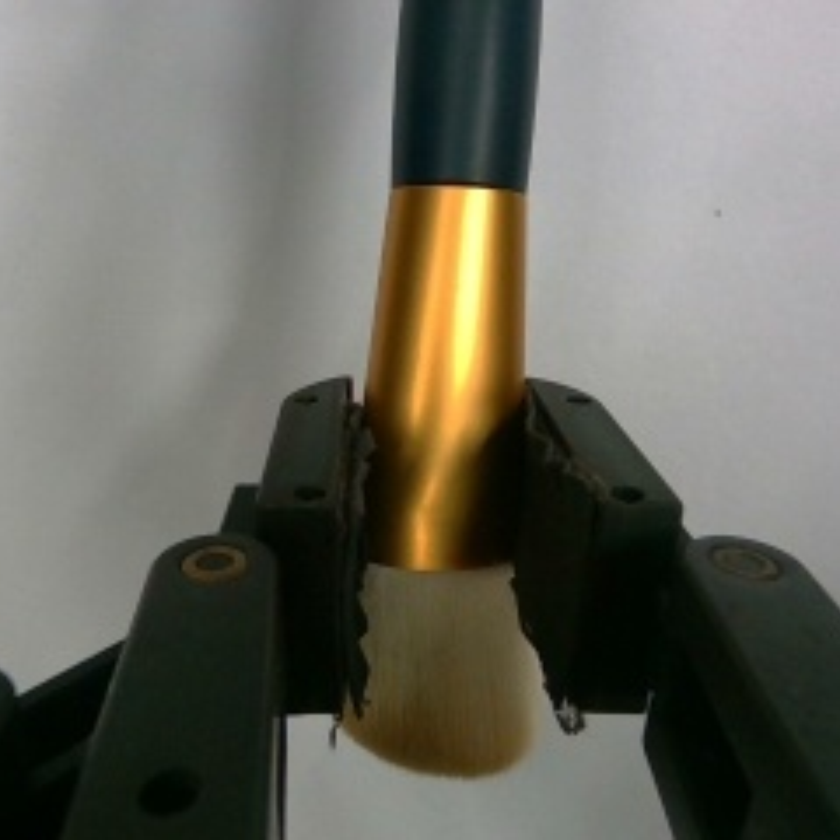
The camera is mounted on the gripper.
Is the gold ferrule at (442, 386) wider than what fits between fingers that open to 10 millimetres? Return a boolean.

True

To reach the gold ferrule at (442, 386) in this image, which way should the makeup brush at (442, 722) go vertically?

Up.

